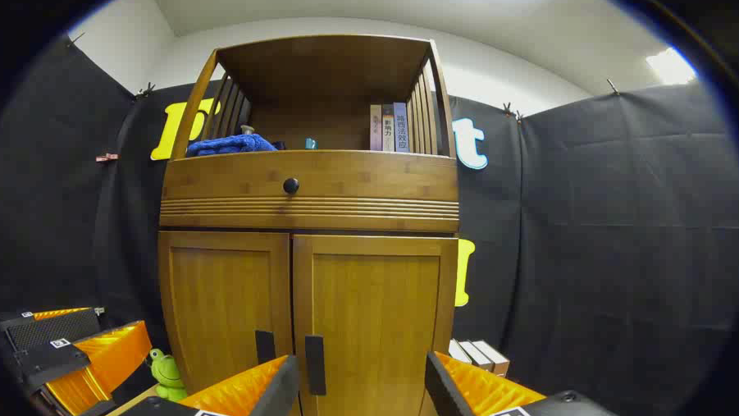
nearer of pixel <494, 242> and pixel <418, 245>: pixel <418, 245>
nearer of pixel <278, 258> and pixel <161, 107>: pixel <278, 258>
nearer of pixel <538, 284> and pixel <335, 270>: pixel <335, 270>
